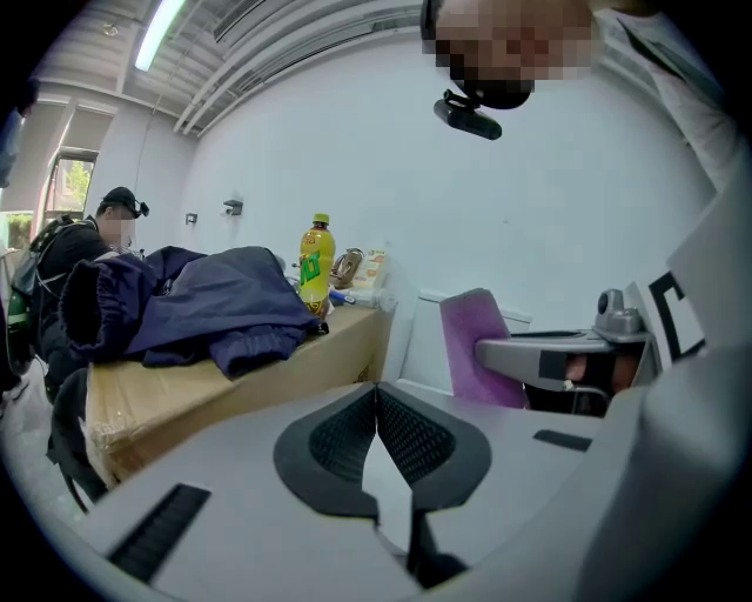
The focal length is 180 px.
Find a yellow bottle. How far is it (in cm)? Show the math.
Pixel: (314, 269)
Edges: (300, 264), (330, 267)
Apparent span = sqrt((330 - 300)**2 + (267 - 264)**2) = 30 px
Physical span ~ 5.6 cm
Depth = focal length * physical span / apparent span = 180 * 5.6 / 30 = 33.6 cm
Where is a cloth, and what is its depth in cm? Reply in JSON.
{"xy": [468, 320], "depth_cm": 15.1}
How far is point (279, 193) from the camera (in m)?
0.95
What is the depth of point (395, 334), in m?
0.79
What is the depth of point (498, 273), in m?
0.63
